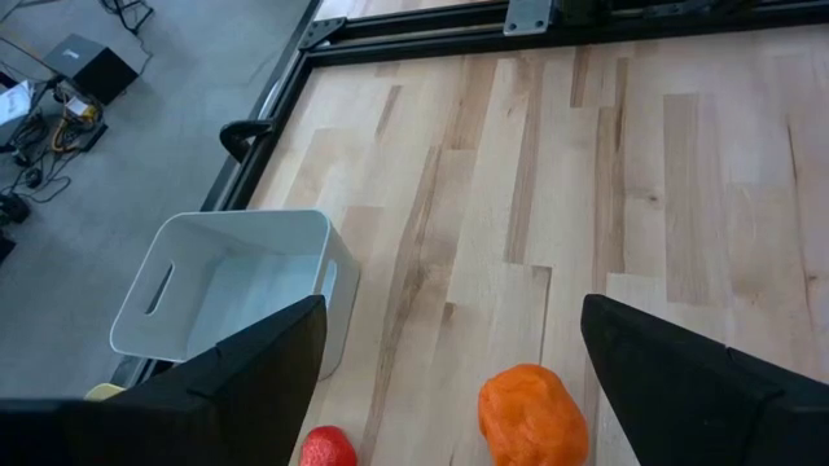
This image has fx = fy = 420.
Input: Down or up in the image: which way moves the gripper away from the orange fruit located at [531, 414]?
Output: up
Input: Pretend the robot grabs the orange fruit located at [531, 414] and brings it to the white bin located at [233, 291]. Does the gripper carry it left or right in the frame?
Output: left
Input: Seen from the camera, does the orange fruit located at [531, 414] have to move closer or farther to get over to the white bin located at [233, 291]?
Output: farther
